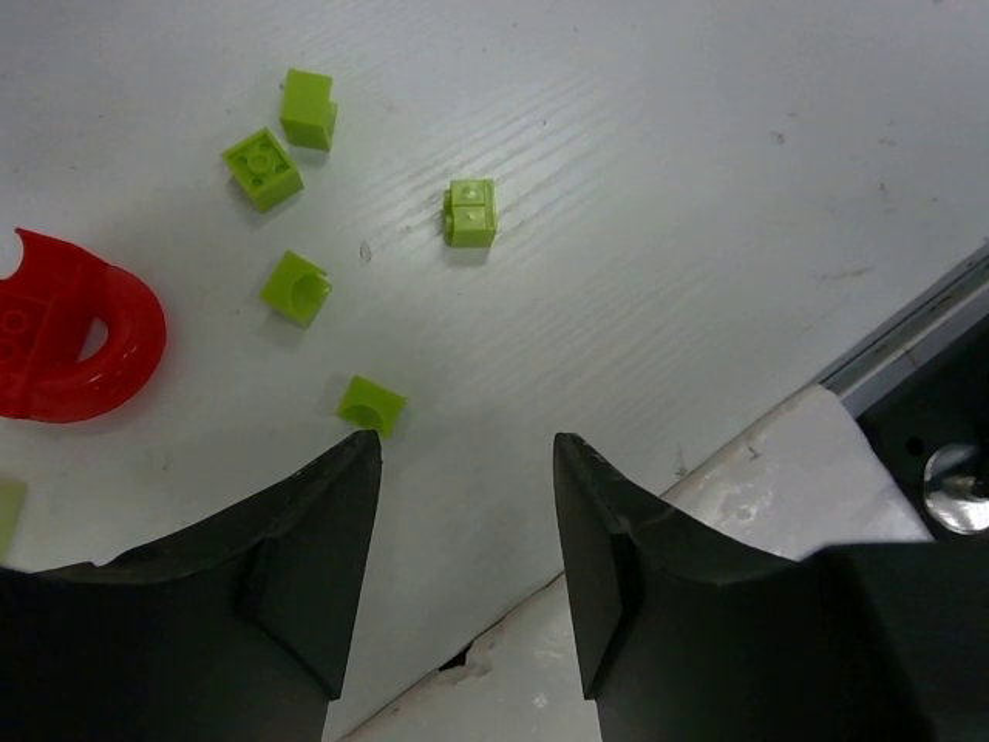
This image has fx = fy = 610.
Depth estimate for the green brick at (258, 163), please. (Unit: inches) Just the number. 7
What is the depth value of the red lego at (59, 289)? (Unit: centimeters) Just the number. 16
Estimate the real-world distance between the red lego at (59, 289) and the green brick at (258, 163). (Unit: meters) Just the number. 0.06
